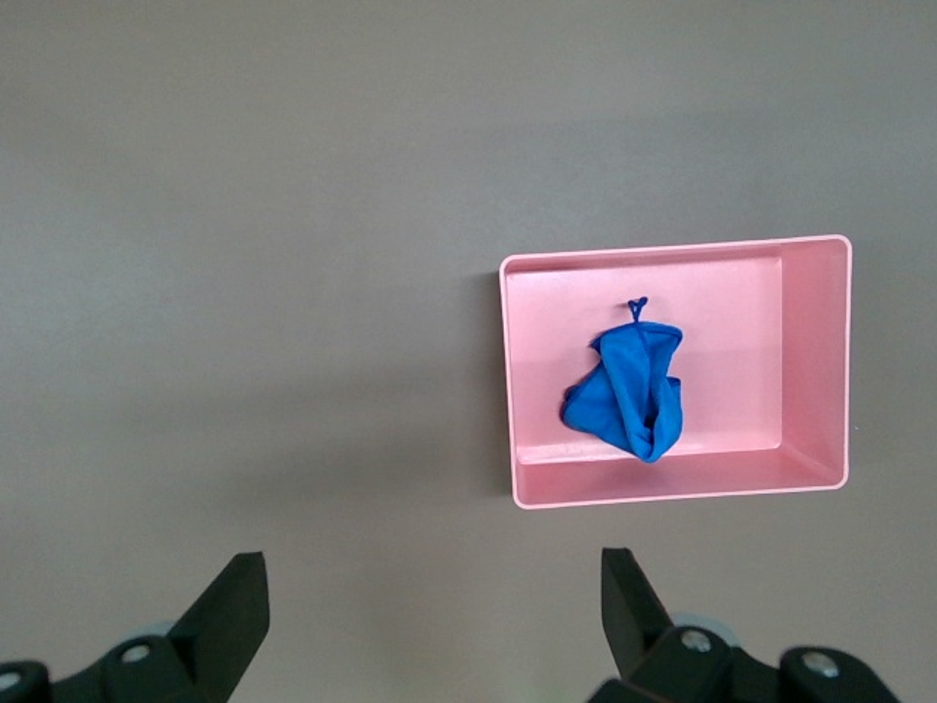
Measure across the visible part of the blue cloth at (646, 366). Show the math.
Real size ≈ 13.6 cm
Edge pixels: (608, 442), (667, 326)
Size in the image = √((667 − 608)² + (442 − 326)²) = 130 px
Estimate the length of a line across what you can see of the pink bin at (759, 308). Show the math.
Real size ≈ 33.1 cm
Edge pixels: (508, 383), (848, 361)
Size in the image = √((848 − 508)² + (383 − 361)²) = 341 px
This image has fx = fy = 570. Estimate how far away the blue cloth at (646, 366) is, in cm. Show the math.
Distance from the camera = focal length × real size / size in the image = 570 × 13.6 / 130 = 59.6 cm
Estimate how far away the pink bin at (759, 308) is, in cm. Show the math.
Distance from the camera = focal length × real size / size in the image = 570 × 33.1 / 341 = 55.3 cm
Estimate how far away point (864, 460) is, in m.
0.633
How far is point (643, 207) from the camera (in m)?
0.600
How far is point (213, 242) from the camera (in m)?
0.611
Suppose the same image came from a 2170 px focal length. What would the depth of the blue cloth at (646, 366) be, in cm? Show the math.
Distance from the camera = focal length × real size / size in the image = 2170 × 13.6 / 130 = 227.0 cm
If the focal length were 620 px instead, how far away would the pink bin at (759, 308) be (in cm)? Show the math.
Distance from the camera = focal length × real size / size in the image = 620 × 33.1 / 341 = 60.2 cm
